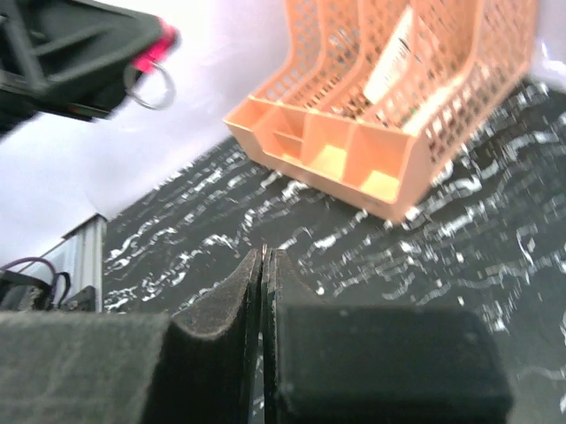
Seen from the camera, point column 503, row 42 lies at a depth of 419 millimetres.
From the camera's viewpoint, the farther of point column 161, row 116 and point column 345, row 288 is point column 161, row 116.
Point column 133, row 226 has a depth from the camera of 668 millimetres.
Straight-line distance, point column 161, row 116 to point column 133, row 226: 223 millimetres.
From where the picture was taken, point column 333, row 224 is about 460 millimetres away.
